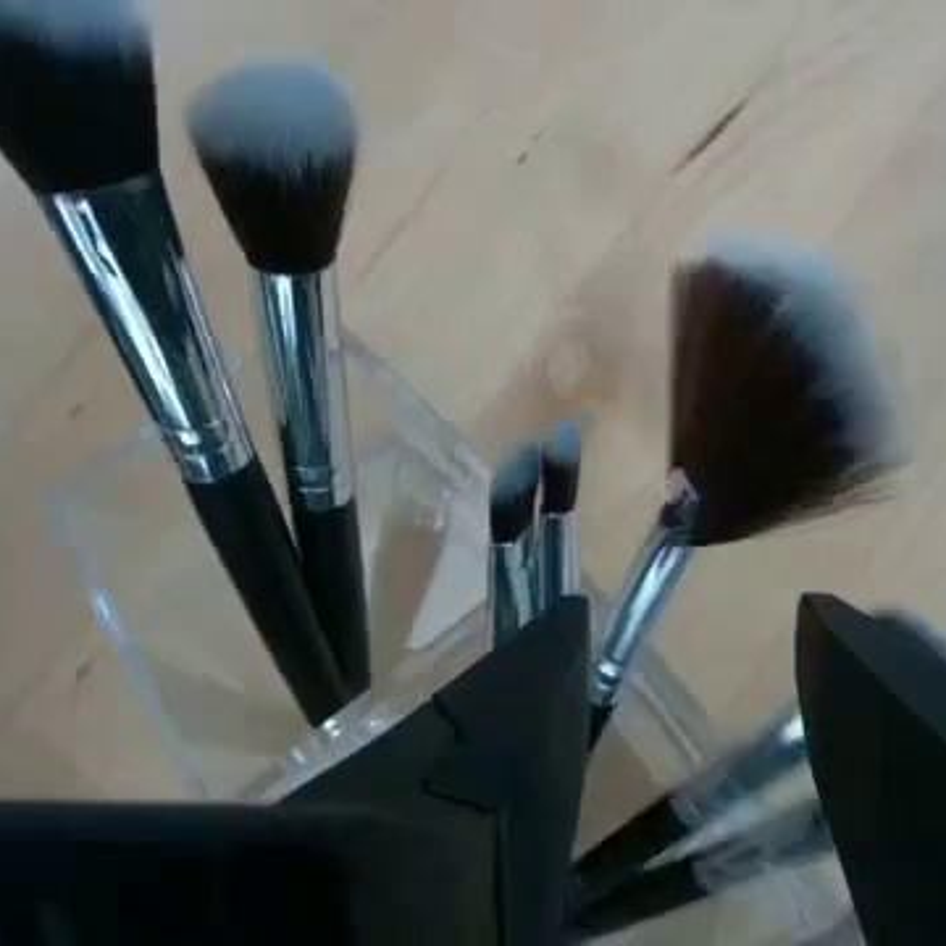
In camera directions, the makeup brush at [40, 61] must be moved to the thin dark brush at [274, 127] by 2.0 centimeters to the right, 0.1 centimeters down and 1.6 centimeters forward.
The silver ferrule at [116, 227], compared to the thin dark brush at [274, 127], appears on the left side in the image.
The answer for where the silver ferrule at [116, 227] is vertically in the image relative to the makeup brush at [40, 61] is down.
